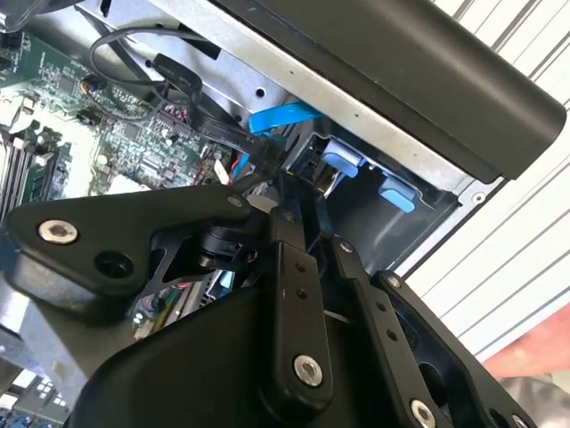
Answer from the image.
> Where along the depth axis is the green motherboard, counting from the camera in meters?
Approx. 0.310 meters
